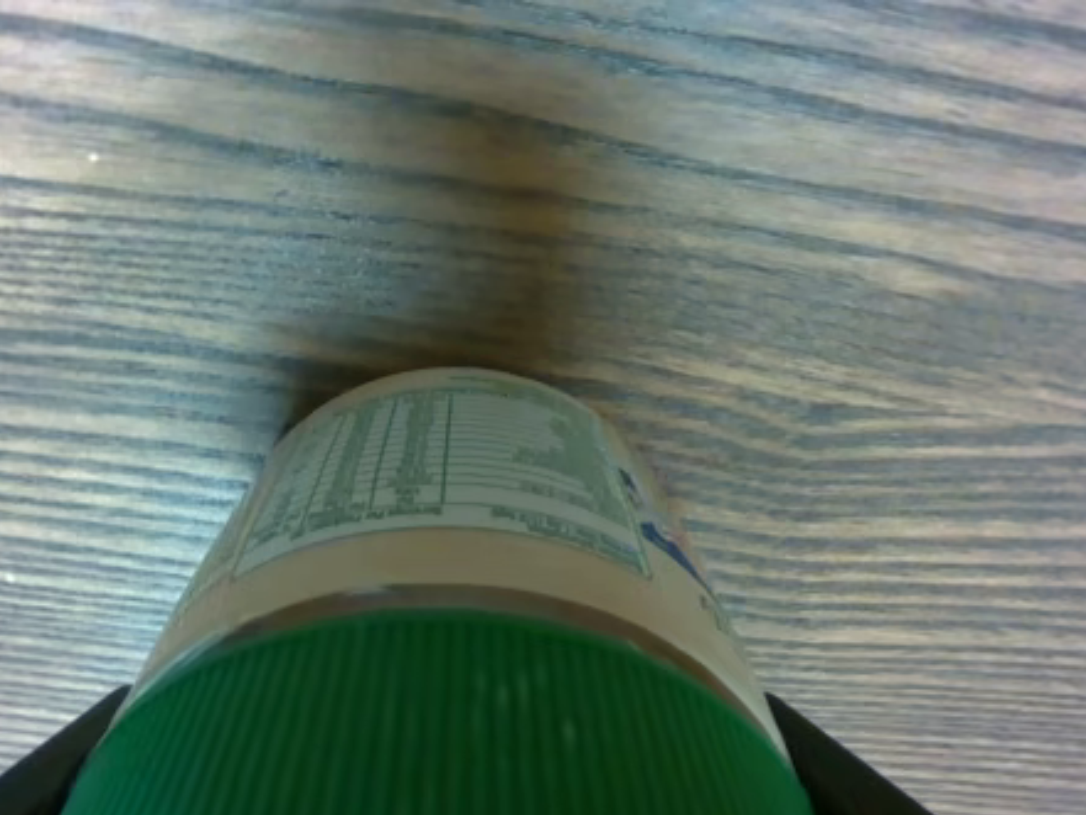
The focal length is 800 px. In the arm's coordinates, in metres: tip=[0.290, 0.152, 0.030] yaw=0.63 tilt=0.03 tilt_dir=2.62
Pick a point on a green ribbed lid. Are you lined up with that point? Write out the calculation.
Green ribbed lid: at (417, 747)
Going straight down, the gripper lands at: (466, 563)
Error right in the image: about -0.002 m
Error up in the image: about 0.029 m (as if seen from straight overhead; perspective puts the point's pixel below the landing spot)
Image right, in the arm's axes = (cos(yaw), sin(yaw)) = (cos(0.63), sin(0.63)) = (0.808, 0.589)
Image up, in the arm's axes = (-sin(yaw), cos(yaw)) = (-0.589, 0.808)
Move = error right * image right + error up * image up = -0.002 * (0.808, 0.589) + 0.029 * (-0.589, 0.808) = (-0.019, 0.022) m
Target = tip + move = (0.290, 0.152) + (-0.019, 0.022) = (0.271, 0.174) m
Length of the move = sqrt((-0.019)^2 + 0.022^2) = 0.029 m
Lined up (within 0.02 m)? 0.029 >= 0.02, so no
